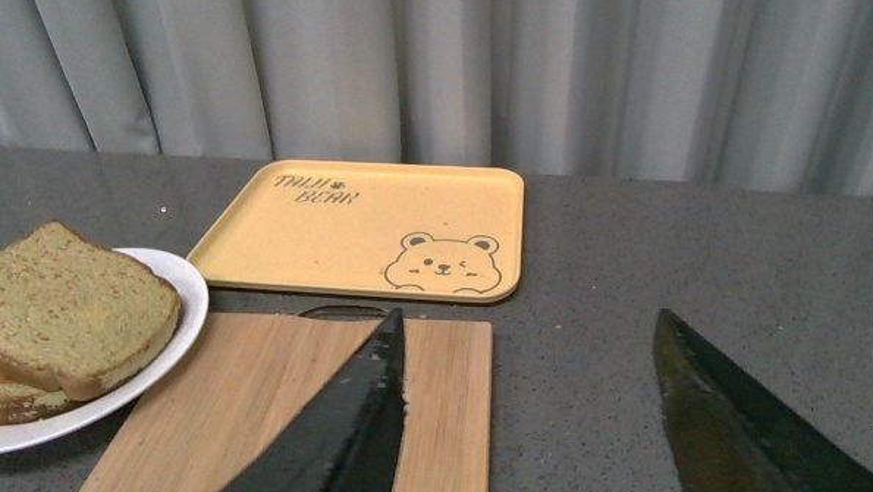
Query: you're the gripper. is the bread slice at 90,316 less than 99 centimeters from your fingertips?
Result: Yes.
Query: What move in the gripper's own frame would carry the fingertips to the wooden cutting board at 253,369? No need to be exact.
Result: Left 17 centimeters; down 25 centimeters; forward 22 centimeters.
